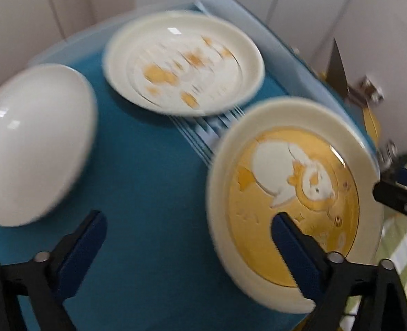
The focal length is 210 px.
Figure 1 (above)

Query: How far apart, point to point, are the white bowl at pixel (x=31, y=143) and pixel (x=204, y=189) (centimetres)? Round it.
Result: 23 cm.
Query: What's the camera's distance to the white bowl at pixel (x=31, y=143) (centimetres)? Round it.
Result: 20 cm.
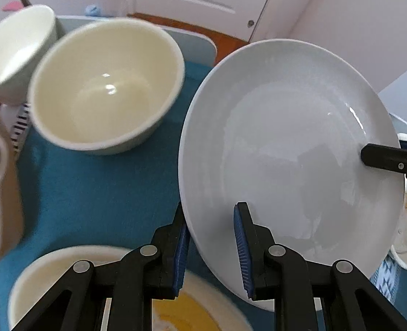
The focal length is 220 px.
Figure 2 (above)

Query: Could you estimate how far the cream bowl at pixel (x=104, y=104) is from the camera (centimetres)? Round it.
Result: 21 cm.
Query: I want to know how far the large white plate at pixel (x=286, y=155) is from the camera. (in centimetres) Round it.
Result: 14 cm.
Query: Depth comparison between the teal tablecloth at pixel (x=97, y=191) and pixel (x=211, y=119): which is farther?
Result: The teal tablecloth at pixel (x=97, y=191).
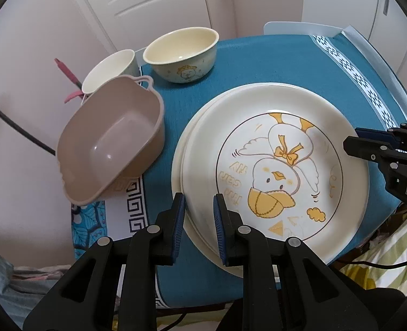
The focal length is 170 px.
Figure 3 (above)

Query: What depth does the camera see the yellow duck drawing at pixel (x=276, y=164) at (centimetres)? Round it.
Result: 15 cm.
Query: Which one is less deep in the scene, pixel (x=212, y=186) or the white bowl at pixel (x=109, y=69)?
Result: Pixel (x=212, y=186).
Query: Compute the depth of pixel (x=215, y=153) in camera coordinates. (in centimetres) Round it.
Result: 15 cm.
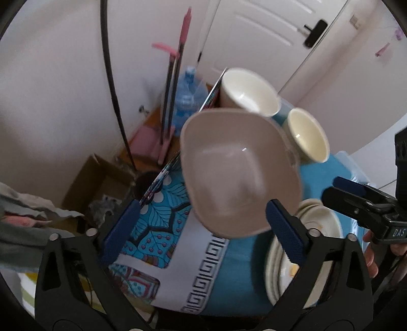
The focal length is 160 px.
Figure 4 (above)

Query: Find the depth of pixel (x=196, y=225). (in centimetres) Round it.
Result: 21 cm.
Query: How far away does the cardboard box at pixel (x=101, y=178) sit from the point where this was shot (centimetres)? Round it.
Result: 85 cm.
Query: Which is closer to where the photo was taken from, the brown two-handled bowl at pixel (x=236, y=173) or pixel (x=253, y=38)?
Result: The brown two-handled bowl at pixel (x=236, y=173).
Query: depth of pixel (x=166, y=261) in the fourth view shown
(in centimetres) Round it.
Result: 17 cm.
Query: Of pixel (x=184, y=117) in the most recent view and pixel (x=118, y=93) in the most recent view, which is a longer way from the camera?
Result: Pixel (x=184, y=117) in the most recent view.
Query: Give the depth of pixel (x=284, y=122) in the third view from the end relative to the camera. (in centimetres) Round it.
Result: 14 cm.
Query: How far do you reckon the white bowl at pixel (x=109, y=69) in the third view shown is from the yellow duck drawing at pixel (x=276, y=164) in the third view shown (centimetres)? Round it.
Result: 37 cm.
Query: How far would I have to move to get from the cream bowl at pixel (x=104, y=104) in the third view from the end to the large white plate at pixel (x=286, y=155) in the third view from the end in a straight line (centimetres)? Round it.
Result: 18 cm.
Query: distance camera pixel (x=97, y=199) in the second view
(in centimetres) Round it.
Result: 20 cm.
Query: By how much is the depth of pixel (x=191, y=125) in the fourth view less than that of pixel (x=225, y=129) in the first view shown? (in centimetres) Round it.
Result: 7 cm.
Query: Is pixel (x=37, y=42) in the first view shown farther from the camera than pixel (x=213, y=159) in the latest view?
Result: Yes.
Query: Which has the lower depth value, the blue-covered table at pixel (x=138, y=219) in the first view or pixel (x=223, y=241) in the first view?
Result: Pixel (x=223, y=241) in the first view.
